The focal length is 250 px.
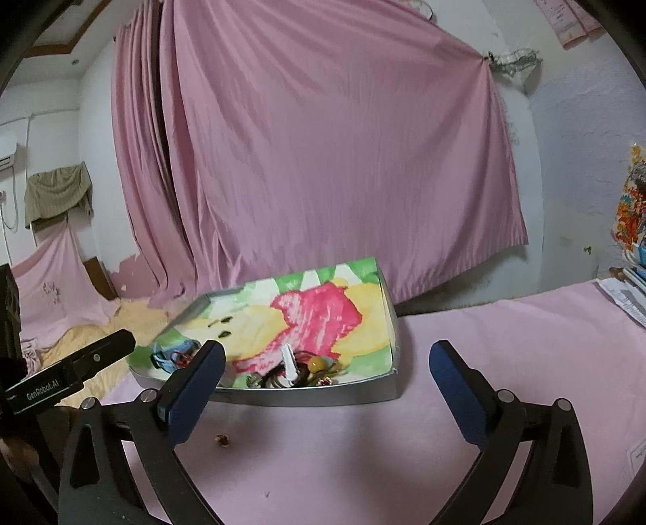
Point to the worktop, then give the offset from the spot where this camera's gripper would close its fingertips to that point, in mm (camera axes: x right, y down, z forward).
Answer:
(404,465), offset (56, 103, 3)

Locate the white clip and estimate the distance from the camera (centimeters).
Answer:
(290, 362), 25.2 centimeters

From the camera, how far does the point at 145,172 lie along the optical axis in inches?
43.54

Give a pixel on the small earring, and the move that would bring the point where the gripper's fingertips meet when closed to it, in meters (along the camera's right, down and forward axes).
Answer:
(222,440), offset (-0.096, 0.119, 0.047)

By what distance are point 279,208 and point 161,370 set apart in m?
0.834

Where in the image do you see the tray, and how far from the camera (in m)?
[307,398], 0.196 m

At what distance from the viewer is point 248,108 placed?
0.901m

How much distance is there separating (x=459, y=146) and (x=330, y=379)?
3.267ft

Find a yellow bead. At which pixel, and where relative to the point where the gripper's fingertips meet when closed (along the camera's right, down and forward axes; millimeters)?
[318, 364], offset (-8, 53, 98)

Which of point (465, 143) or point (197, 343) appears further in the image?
point (465, 143)

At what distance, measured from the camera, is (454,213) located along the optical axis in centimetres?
87.7

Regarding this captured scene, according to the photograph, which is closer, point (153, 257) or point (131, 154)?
point (131, 154)

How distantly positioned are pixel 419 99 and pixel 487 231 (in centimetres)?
62.2

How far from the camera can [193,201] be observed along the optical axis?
1.046m

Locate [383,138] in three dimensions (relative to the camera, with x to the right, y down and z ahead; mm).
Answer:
(231, -530, 866)

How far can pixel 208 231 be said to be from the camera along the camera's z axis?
1025 millimetres

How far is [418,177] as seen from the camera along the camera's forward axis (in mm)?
888

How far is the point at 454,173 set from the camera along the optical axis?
838 mm

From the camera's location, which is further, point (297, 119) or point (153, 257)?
point (153, 257)

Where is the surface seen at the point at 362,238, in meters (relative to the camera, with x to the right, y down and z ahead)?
(0.154, -0.136, 1.004)

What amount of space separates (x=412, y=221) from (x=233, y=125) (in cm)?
88.6

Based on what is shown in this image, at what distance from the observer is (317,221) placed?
100.6 centimetres
